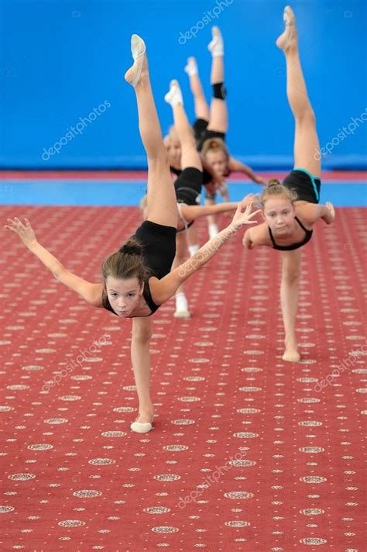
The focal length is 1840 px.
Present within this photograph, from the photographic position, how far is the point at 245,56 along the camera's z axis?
21141 millimetres

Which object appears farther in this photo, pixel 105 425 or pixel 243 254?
pixel 243 254

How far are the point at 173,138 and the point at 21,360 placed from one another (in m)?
2.67

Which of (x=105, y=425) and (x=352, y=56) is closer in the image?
(x=105, y=425)

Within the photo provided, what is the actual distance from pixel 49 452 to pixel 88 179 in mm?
14530

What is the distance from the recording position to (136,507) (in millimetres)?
5687

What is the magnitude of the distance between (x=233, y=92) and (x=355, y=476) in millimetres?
15435

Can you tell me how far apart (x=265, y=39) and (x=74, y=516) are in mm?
15842

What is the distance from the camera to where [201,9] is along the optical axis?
2120 cm

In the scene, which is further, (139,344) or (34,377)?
(34,377)

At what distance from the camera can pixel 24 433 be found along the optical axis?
273 inches

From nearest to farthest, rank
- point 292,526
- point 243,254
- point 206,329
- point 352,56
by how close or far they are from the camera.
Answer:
point 292,526
point 206,329
point 243,254
point 352,56

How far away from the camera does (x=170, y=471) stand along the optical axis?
623 cm

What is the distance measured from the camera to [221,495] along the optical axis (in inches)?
230

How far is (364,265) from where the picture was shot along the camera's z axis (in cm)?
1249

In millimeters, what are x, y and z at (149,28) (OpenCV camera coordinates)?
(-389, -2855, 21250)

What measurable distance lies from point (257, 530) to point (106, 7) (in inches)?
646

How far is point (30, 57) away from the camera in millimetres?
21641

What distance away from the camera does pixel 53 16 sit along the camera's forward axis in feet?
70.0

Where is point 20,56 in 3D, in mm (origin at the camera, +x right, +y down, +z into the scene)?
(-1923, -2580, 21719)

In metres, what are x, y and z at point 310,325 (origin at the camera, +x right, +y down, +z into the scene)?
(0.68, 0.26, 9.77)

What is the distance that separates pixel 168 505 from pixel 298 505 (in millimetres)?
403

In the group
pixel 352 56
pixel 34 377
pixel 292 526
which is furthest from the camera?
pixel 352 56
